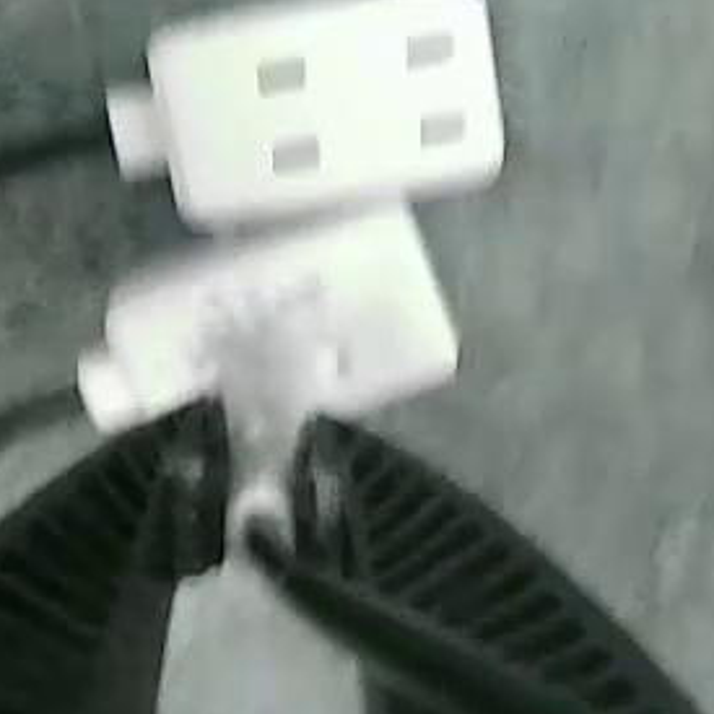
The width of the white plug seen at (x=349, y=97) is 3.1 centimetres.
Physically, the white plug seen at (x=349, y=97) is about 5.8 centimetres in length.
